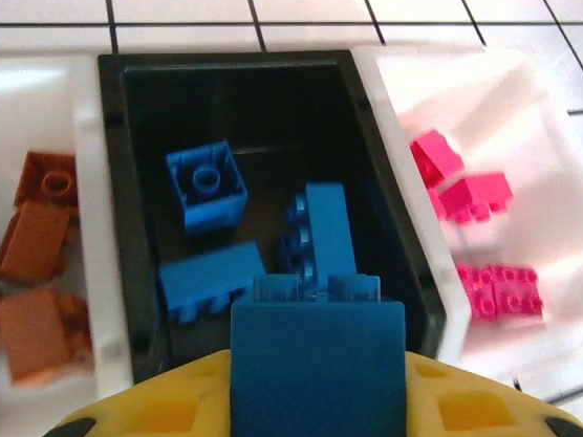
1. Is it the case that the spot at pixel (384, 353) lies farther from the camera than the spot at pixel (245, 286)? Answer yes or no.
No.
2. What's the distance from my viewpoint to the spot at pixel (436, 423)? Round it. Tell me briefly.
Close to 6 centimeters.
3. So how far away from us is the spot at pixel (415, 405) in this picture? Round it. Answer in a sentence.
The spot at pixel (415, 405) sits about 7 centimeters away.
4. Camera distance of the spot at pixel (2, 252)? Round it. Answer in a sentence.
Its depth is about 20 centimeters.
